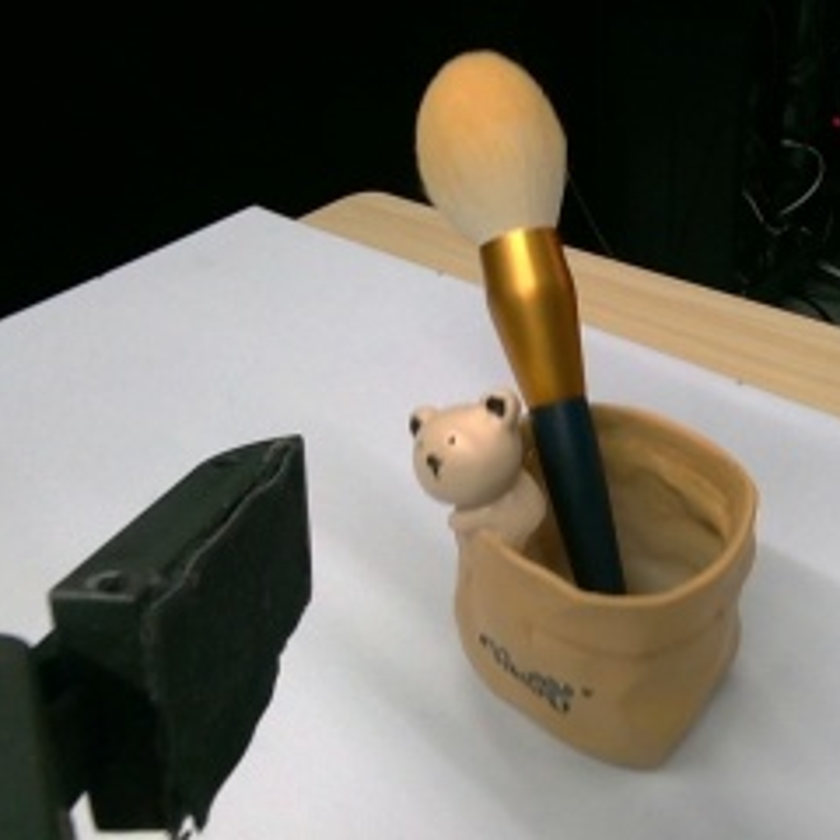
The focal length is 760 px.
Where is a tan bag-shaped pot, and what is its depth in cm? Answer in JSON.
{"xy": [607, 663], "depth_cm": 18.2}
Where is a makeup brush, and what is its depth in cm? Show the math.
Pixel: (491, 148)
Opposite edges: (460, 59), (611, 514)
Apparent size = sqrt((611 - 460)^2 + (514 - 59)^2) = 479 px
Physical size: about 12.9 cm
Distance = focal length * physical size / apparent size = 760 * 12.9 / 479 = 20.5 cm
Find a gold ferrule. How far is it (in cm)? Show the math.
Pixel: (530, 278)
Opposite edges: (515, 233), (557, 400)
Apparent size = sqrt((557 - 515)^2 + (400 - 233)^2) = 172 px
Physical size: about 4.5 cm
Distance = focal length * physical size / apparent size = 760 * 4.5 / 172 = 19.9 cm
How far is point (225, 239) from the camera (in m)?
0.529
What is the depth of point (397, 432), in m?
0.347
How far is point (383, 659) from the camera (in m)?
0.253
